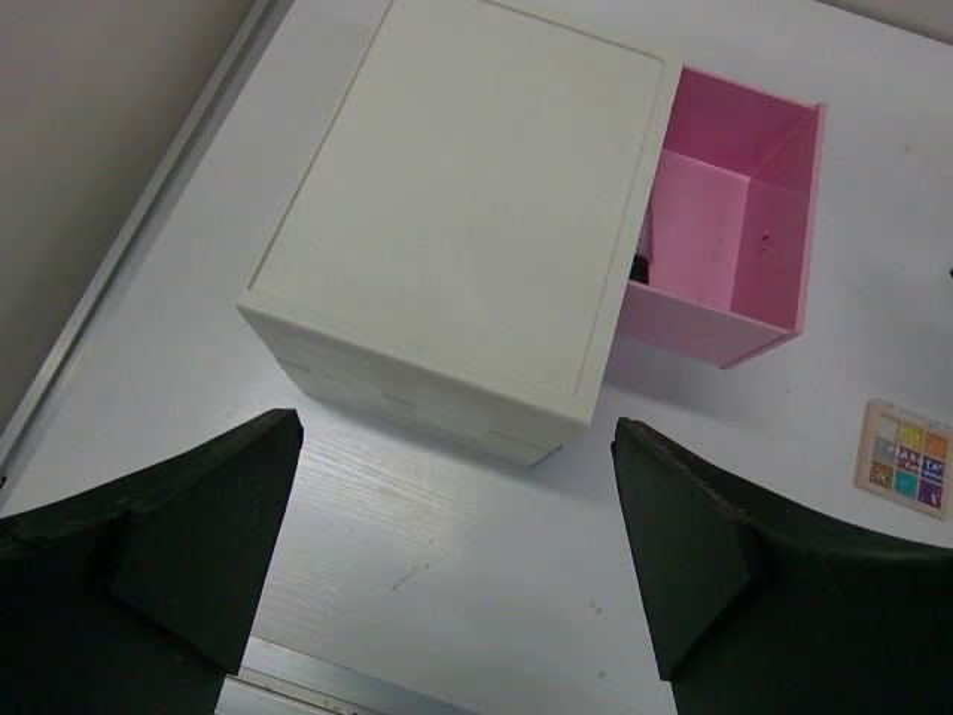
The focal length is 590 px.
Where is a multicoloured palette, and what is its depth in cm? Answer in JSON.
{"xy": [904, 458], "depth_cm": 43.9}
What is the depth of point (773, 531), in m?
0.076
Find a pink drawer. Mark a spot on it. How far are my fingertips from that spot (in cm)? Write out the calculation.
Where the fingertips would meet: at (452, 428), depth ≈ 14.9 cm
Pink drawer: at (733, 224), depth ≈ 38.9 cm
Ahead = object depth - fingertip depth = 38.9 - 14.9 = 24.0 cm
Right of the fingertips ≈ 17.8 cm
Down from the fingertips ≈ -11.0 cm
Straight-line distance = √(ahead² + right² + down²) = √(24.0² + 17.8² + (-11.0)²) = 31.8 cm
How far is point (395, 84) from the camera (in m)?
0.305
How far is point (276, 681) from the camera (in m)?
0.360
